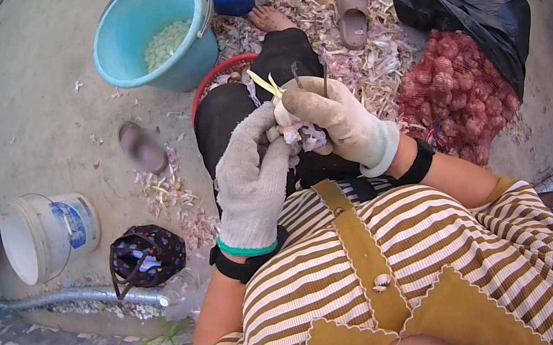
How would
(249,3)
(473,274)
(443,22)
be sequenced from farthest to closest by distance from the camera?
(249,3) > (443,22) > (473,274)

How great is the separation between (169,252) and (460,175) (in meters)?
0.783

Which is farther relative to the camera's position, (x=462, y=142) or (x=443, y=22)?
(x=462, y=142)

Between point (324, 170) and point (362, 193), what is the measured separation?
0.084m

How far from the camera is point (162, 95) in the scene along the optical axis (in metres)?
0.809

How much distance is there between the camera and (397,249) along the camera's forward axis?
0.184 meters

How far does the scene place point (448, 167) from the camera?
25.4 centimetres

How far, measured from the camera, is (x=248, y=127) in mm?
239

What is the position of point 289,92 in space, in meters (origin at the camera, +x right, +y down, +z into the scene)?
(0.011, -0.069, 0.221)

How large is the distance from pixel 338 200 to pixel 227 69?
54.5cm

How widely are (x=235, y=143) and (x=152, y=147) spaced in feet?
2.281

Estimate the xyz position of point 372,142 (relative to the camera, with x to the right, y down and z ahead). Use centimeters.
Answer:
(9.6, -3.0, 25.1)

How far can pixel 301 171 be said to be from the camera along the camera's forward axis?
16.69 inches

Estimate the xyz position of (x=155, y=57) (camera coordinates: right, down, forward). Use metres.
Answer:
(-0.390, -0.380, 0.740)

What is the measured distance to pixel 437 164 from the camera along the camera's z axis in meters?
0.256

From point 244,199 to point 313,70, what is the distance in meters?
0.313

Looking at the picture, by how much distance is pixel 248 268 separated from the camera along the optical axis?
0.889 ft

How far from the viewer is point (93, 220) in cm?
84.2

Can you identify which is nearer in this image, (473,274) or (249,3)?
(473,274)

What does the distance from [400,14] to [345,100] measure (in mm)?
693

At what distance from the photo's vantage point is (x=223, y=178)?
0.801ft

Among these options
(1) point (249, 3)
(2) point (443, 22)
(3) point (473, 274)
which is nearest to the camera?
(3) point (473, 274)
